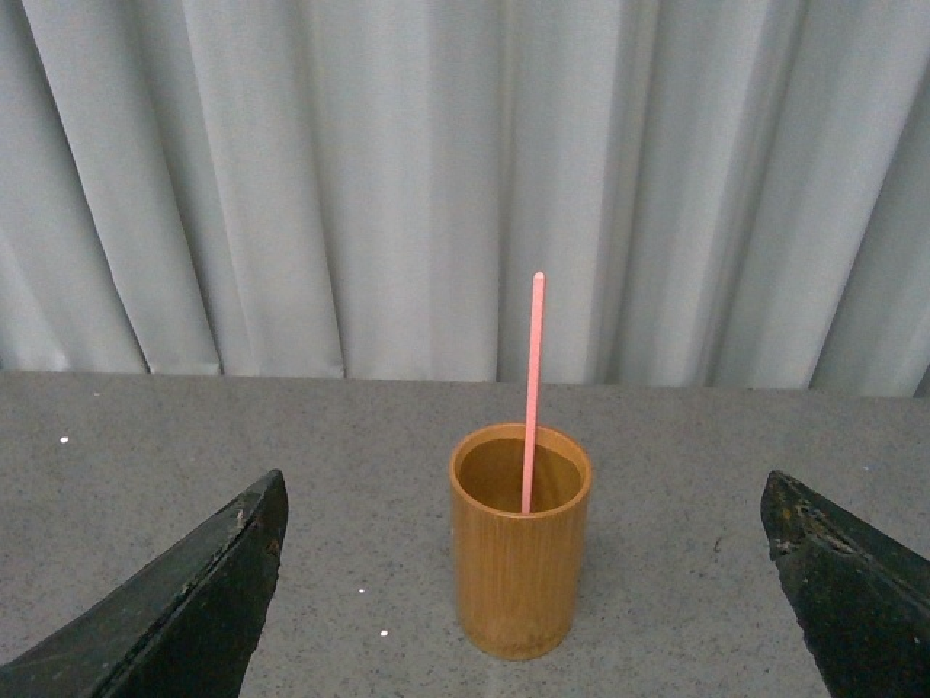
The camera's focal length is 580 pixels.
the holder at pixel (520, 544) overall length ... 14.8 cm
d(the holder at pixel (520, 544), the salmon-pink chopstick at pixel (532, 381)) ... 9.9 cm
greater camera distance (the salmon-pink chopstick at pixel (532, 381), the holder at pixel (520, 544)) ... the salmon-pink chopstick
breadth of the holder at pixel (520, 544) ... 7.5 cm
